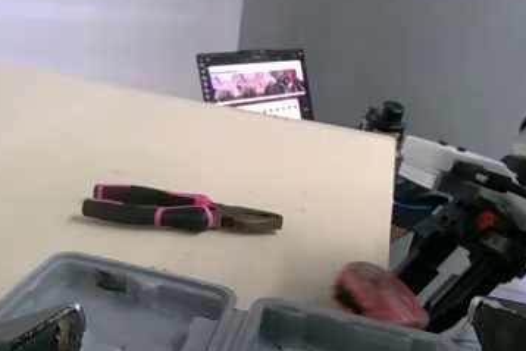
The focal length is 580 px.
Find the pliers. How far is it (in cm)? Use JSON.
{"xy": [118, 203], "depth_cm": 43.7}
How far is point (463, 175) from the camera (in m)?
0.347
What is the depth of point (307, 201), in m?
0.498
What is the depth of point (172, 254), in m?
0.390
